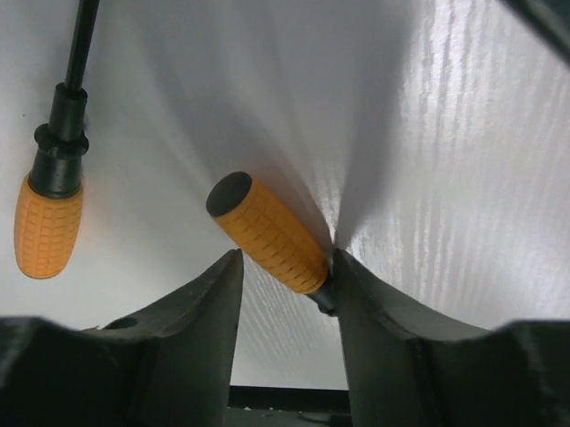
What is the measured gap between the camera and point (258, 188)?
0.434 feet

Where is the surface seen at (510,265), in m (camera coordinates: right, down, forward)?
(0.096, 0.022, 0.151)

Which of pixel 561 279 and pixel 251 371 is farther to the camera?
pixel 251 371

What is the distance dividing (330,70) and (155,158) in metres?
0.07

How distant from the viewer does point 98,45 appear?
4.70 inches

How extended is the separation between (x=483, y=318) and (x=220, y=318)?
0.448 ft

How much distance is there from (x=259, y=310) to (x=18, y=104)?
141 mm

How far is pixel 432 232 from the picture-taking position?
14.7 cm

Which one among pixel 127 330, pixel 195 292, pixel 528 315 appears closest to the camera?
pixel 127 330

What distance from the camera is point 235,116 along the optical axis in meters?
0.13

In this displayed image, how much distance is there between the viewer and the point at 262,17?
108 millimetres

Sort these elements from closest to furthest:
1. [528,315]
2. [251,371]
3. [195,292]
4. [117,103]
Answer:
[195,292] → [117,103] → [528,315] → [251,371]

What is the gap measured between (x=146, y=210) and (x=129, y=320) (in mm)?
90

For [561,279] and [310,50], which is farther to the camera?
[561,279]

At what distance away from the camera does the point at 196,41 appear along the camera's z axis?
0.376 feet

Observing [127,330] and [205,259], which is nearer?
[127,330]

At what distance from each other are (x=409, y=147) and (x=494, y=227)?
0.166 ft

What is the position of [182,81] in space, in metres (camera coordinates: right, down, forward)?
(-0.034, -0.044, 0.123)

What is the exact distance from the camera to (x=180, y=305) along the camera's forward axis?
9.0 cm

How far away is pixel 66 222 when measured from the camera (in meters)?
0.15

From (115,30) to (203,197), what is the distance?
66mm

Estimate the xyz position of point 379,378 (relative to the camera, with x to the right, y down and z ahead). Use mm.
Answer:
(20, 36, 76)

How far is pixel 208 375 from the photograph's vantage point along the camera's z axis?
0.300ft
